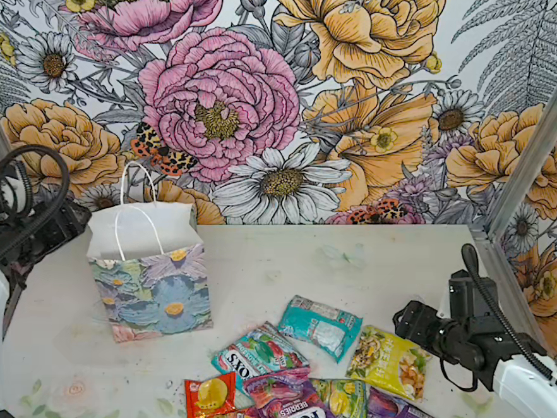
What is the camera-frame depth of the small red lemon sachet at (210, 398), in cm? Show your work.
Physical size ≈ 10.3 cm
Edge pixels: (184, 402), (237, 393)
Size in the image = sqrt((237 - 184)^2 + (402 - 393)^2) = 54 px
Focal length ≈ 480 px
Depth = focal length * physical size / size in the image = 480 * 10.3 / 54 = 91.6 cm
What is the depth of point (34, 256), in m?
0.677
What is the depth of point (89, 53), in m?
0.931
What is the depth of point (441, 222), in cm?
127.7
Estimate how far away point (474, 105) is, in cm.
101.7
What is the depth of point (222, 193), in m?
1.188
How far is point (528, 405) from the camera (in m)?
0.555
